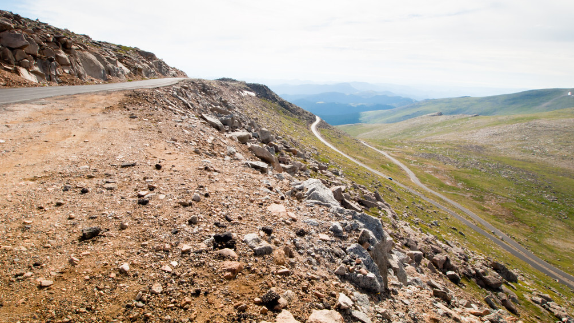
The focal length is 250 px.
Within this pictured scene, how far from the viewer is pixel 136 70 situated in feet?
179

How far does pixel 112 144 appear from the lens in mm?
16903

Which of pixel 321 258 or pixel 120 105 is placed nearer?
pixel 321 258

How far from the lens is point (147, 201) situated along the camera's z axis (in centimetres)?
1130

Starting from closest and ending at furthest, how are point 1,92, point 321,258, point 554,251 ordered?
point 321,258 < point 1,92 < point 554,251

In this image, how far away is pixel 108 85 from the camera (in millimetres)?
37511

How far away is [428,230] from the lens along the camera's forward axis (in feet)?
136

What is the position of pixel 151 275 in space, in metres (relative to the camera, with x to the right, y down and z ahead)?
(-4.12, 3.47, 7.79)

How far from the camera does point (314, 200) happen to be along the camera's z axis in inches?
643

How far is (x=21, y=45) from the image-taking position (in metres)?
33.2

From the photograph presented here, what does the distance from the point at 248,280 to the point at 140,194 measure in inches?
269

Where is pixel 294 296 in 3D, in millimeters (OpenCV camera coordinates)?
(274, 4483, 8440)

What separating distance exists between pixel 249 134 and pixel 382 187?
42.0 m

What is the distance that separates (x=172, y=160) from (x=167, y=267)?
941cm

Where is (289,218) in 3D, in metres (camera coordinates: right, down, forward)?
(0.16, 2.91, 12.88)

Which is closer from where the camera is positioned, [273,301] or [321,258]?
[273,301]

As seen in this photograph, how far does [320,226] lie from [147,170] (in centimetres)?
996

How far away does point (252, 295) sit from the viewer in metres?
7.90

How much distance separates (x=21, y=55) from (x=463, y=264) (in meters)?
62.4

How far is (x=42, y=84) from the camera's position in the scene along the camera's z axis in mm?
33939

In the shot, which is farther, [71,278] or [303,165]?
[303,165]

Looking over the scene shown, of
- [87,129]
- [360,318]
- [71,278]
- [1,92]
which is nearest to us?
[71,278]

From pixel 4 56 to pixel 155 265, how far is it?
42678 mm
